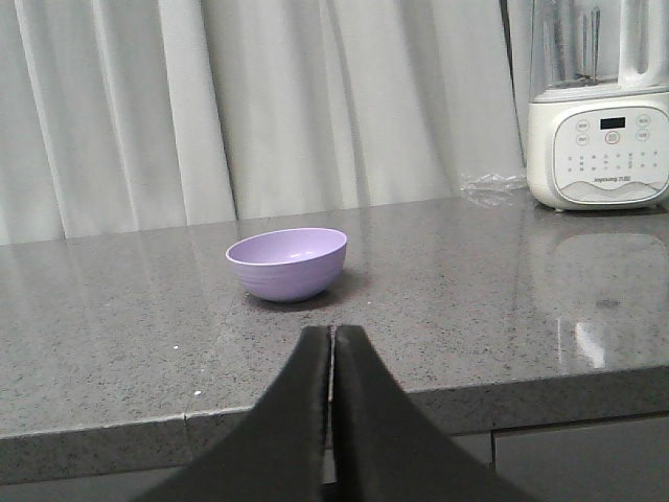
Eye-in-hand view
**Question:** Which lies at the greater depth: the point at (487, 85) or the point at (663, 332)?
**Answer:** the point at (487, 85)

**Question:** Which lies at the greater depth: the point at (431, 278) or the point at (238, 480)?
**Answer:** the point at (431, 278)

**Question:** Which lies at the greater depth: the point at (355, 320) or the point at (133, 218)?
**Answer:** the point at (133, 218)

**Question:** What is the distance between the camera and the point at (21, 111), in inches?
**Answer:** 37.2in

